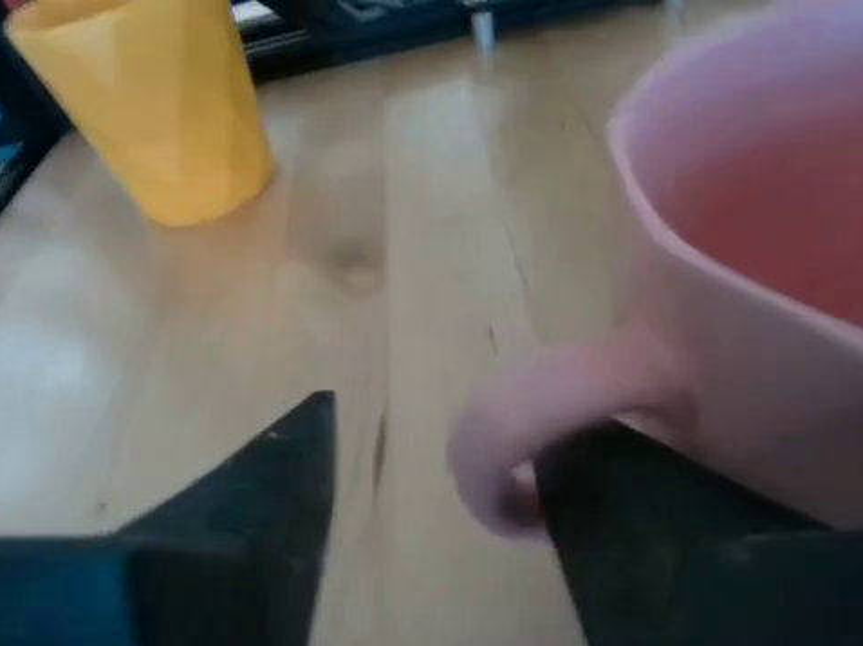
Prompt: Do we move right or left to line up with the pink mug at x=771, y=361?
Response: right

